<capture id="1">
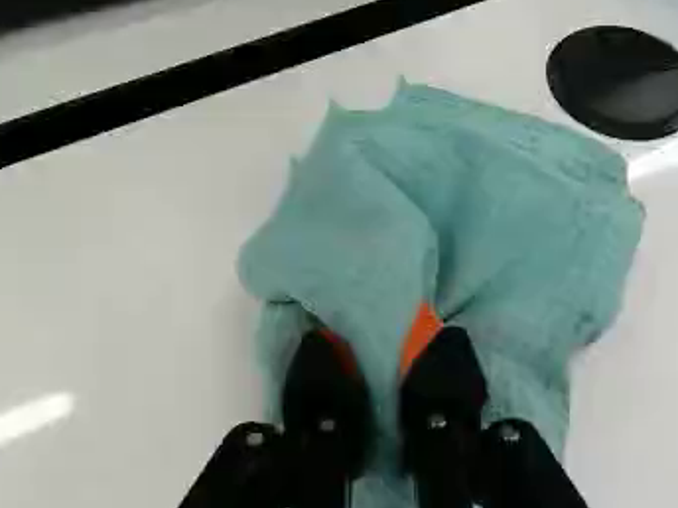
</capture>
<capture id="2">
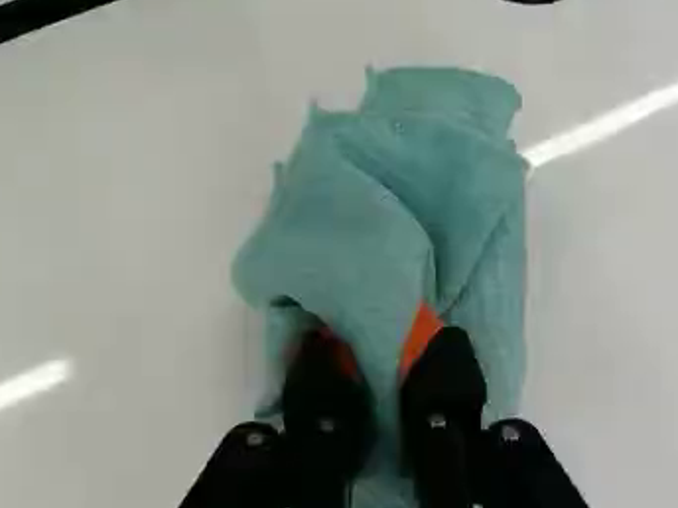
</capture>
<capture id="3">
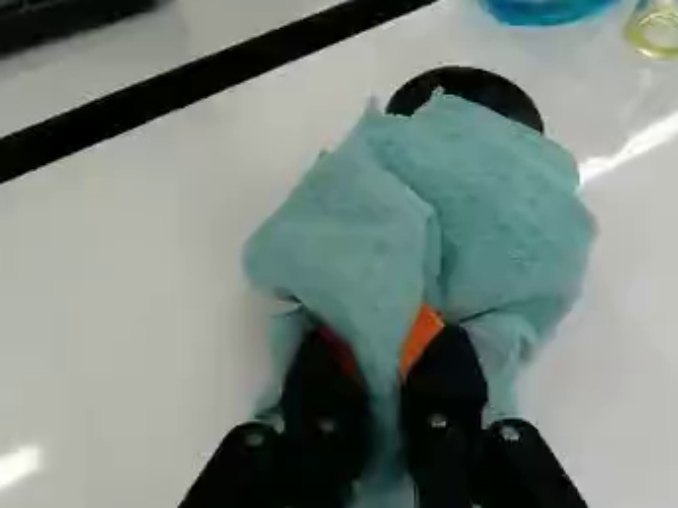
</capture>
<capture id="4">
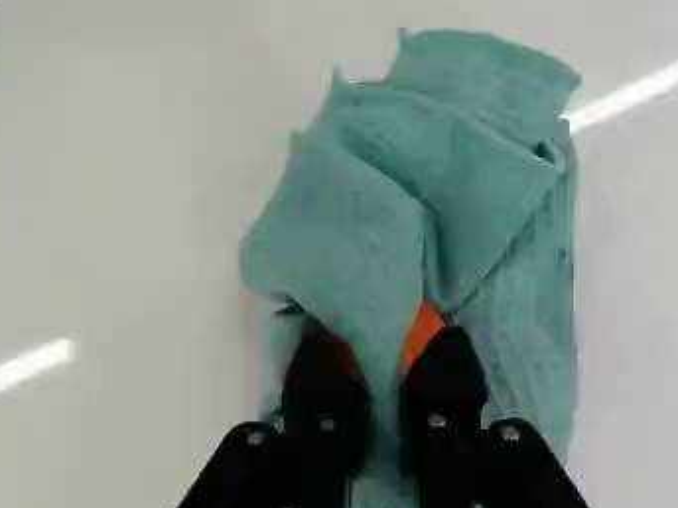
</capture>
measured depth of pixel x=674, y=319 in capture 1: 21.3 centimetres
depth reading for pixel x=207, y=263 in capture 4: 23.5 centimetres
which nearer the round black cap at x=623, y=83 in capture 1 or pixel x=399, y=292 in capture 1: pixel x=399, y=292 in capture 1
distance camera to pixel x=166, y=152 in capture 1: 27.4 centimetres
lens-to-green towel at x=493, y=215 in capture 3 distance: 16.0 centimetres
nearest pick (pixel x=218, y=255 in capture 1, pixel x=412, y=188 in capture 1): pixel x=412, y=188 in capture 1
